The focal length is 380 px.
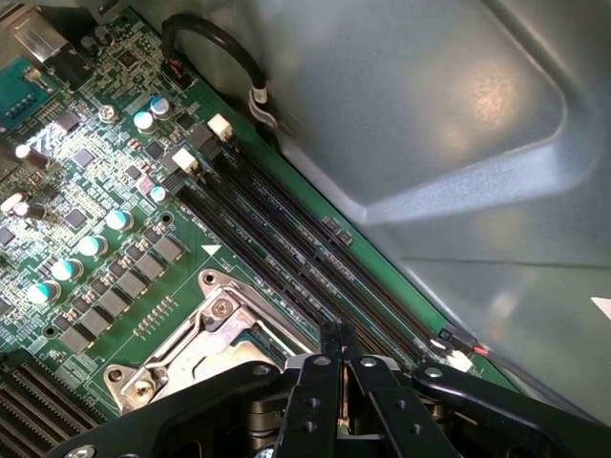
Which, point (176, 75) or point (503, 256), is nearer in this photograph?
point (503, 256)

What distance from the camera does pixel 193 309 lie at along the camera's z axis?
0.17 metres

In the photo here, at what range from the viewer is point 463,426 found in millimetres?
95

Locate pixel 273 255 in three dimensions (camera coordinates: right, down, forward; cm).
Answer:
(-1.4, 1.0, 17.0)

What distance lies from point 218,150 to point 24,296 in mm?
101

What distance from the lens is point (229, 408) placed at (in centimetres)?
9.3

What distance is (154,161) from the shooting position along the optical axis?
166 millimetres

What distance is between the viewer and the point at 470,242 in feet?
0.35

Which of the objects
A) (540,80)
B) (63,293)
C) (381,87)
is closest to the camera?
(540,80)

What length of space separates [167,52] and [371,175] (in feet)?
0.31

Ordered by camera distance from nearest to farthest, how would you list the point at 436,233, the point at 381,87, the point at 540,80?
1. the point at 540,80
2. the point at 381,87
3. the point at 436,233

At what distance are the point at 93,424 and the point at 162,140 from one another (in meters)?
0.12

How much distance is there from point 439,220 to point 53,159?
0.516 feet

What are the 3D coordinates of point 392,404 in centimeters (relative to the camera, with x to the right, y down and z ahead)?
(2.0, 3.8, 8.3)

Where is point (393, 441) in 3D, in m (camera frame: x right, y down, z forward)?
(0.017, 0.039, 0.070)

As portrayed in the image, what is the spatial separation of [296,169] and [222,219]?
0.139ft

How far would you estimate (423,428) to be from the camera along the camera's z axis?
0.243ft

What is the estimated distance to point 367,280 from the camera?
0.18 m

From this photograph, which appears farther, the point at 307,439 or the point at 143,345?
the point at 143,345

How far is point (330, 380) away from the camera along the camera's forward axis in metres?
0.10

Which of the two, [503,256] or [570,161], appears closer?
[570,161]

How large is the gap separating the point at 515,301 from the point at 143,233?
5.71 inches

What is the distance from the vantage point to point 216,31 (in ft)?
0.39
